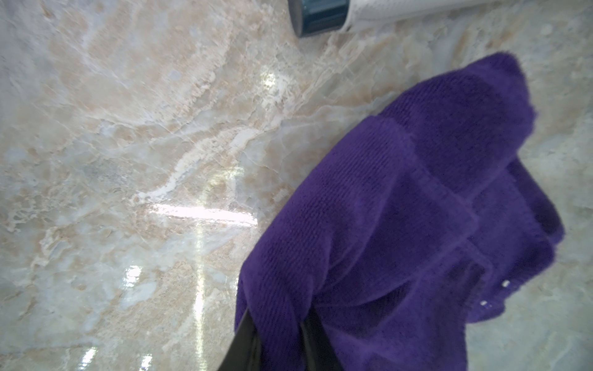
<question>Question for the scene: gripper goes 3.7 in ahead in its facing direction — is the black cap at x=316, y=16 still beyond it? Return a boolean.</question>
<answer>False</answer>
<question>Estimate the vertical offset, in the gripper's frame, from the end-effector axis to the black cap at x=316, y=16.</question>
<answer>Shift 4.2 in up.</answer>
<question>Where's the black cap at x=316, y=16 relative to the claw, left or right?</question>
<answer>Looks like right.</answer>
